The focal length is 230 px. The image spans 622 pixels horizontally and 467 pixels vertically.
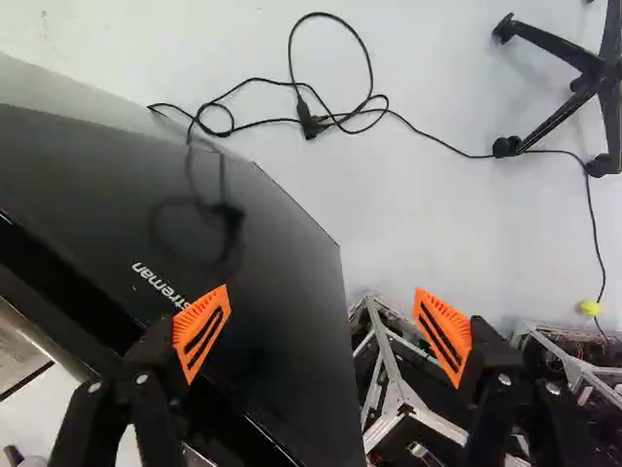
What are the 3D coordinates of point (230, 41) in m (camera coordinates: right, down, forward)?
(-0.305, -0.693, 0.784)

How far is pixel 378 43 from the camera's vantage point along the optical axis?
77.3cm

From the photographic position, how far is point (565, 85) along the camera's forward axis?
779mm

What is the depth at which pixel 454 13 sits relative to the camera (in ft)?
2.436

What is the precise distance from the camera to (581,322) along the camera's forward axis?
0.987m

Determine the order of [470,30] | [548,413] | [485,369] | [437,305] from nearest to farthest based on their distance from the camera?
[548,413]
[485,369]
[437,305]
[470,30]

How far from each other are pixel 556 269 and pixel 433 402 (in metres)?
0.824

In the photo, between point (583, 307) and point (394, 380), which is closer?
point (394, 380)

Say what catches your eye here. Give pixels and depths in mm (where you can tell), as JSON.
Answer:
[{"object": "open fridge door", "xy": [263, 283]}, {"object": "looped black cable", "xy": [308, 122]}, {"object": "floor", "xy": [418, 223], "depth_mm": 914}]

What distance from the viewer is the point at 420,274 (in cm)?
96.1

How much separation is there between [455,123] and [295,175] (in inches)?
23.81

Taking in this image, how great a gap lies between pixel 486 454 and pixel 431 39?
1073 mm

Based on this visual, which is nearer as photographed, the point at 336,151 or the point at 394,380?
the point at 394,380

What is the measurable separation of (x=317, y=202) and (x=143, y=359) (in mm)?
831

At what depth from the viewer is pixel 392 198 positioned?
0.896m

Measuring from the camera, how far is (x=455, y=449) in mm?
483

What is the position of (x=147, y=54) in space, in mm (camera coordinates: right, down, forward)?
(-609, -665, 797)

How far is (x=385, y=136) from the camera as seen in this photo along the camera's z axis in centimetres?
84.4
